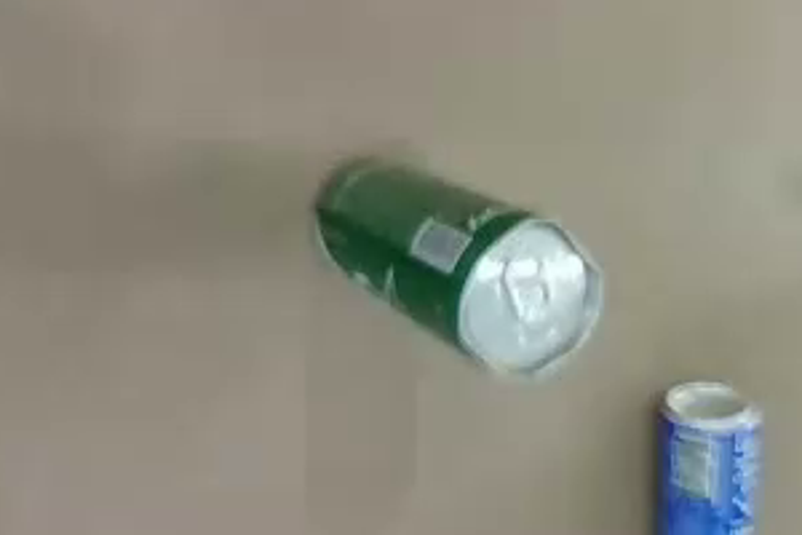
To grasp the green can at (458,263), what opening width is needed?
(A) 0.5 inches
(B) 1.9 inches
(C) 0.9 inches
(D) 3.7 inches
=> B
